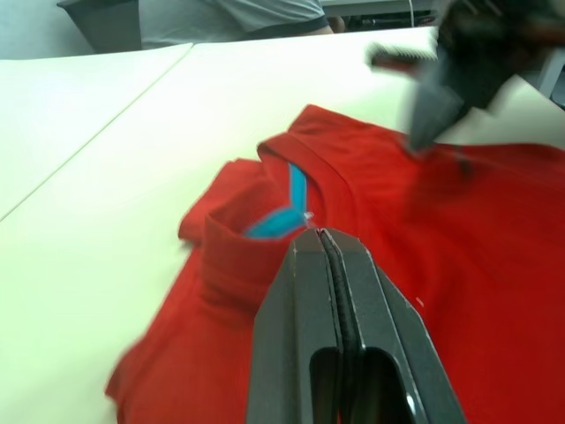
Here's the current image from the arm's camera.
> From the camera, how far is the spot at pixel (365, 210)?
7.4 in
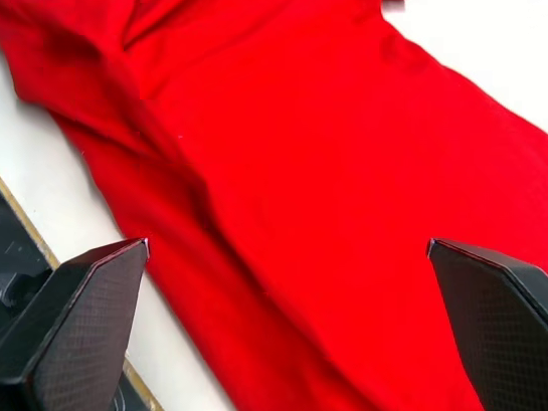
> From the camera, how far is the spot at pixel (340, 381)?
6.2 in
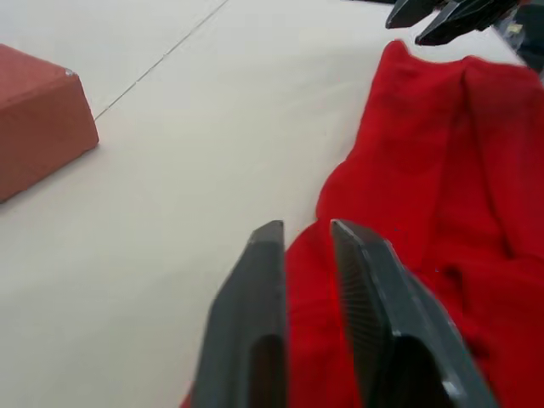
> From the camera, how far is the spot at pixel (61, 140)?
7.9 in
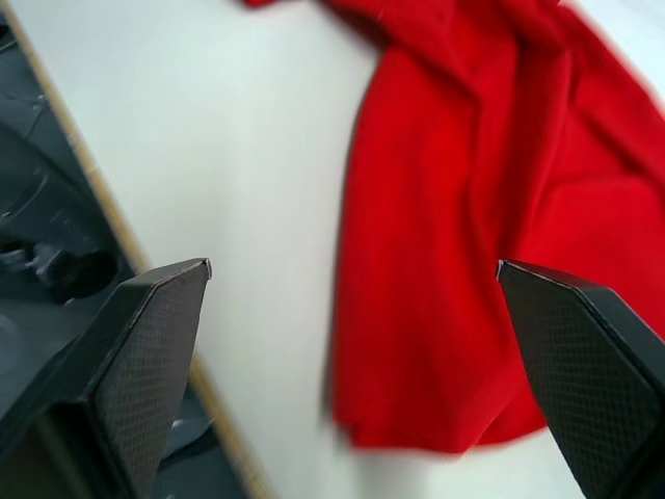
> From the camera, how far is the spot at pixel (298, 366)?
5.1 in
